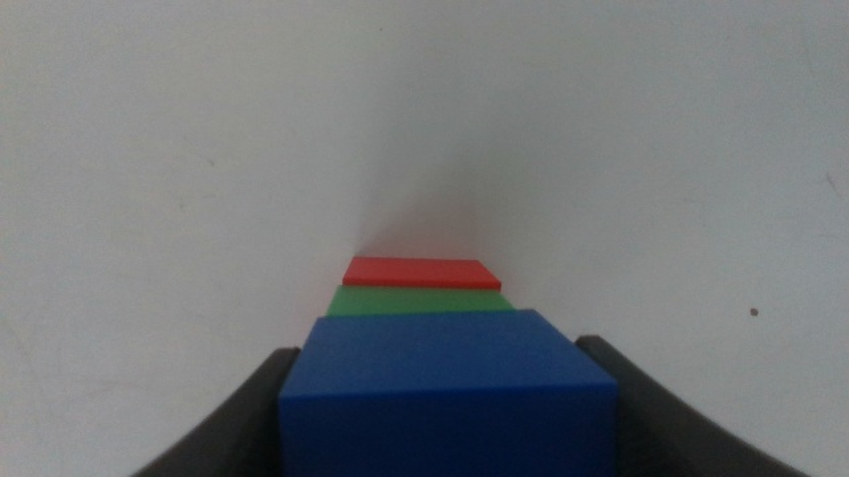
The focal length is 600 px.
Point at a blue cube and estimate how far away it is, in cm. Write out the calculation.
Location: (429, 395)
Opposite edges: (281, 393), (616, 393)
Span in the image = 616 − 281 = 335 px
True span ≈ 5.4 cm
Distance from the camera = focal length × true span / span in the image = 600 × 5.4 / 335 = 9.7 cm
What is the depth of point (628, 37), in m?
0.25
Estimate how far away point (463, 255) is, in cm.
24.7
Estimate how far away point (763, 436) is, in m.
0.26
